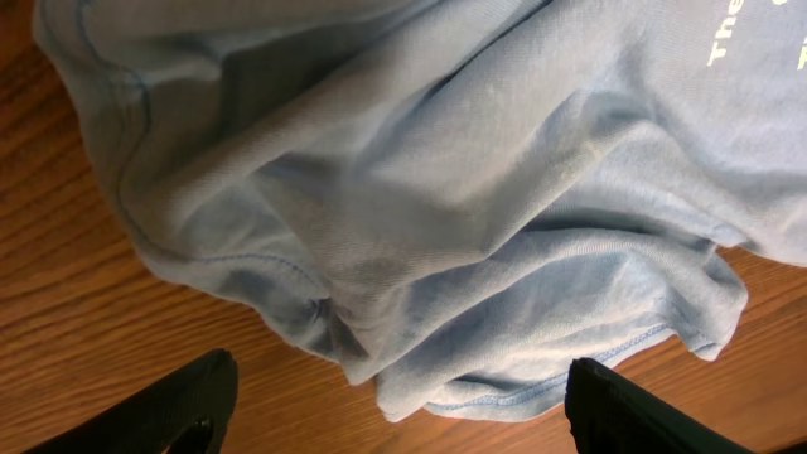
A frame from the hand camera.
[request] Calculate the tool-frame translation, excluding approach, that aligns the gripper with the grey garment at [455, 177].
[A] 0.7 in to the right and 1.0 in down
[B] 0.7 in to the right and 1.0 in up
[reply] B
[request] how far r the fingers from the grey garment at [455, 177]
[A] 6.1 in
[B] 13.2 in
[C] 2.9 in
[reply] C
